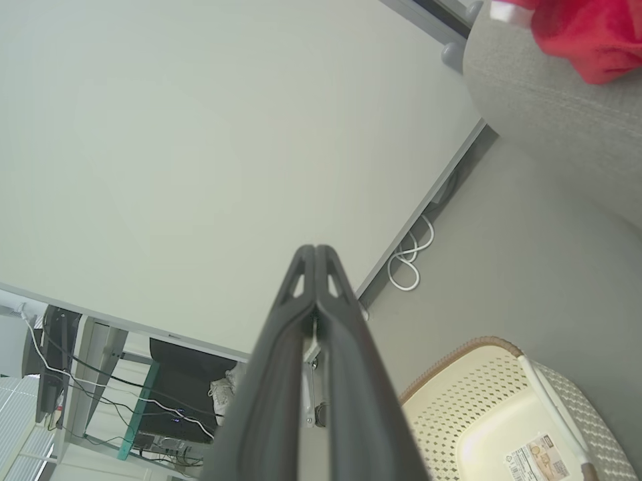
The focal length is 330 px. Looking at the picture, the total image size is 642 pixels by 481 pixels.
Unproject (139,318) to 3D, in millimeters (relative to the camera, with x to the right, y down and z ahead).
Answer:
(-510, 220, 906)

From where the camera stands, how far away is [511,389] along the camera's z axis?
49.4 centimetres

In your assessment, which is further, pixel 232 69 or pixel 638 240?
pixel 232 69

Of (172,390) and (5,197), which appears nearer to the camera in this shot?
(5,197)

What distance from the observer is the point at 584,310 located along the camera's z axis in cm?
47.3

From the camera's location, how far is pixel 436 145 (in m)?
0.739

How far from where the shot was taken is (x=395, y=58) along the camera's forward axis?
0.634 meters

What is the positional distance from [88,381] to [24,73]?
1.018m

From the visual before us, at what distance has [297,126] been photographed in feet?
2.237

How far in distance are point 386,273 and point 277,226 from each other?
14.85 inches

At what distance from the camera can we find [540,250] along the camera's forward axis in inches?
22.48

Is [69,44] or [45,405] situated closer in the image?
[69,44]

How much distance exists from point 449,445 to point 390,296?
1.376 ft

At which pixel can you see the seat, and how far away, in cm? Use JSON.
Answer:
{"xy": [628, 133], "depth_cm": 18.6}

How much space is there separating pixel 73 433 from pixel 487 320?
5.444 feet

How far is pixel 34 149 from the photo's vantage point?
2.116 feet

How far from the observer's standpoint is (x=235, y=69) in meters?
0.612

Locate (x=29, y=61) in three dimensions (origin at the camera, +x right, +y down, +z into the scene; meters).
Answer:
(-0.532, -0.326, 0.562)
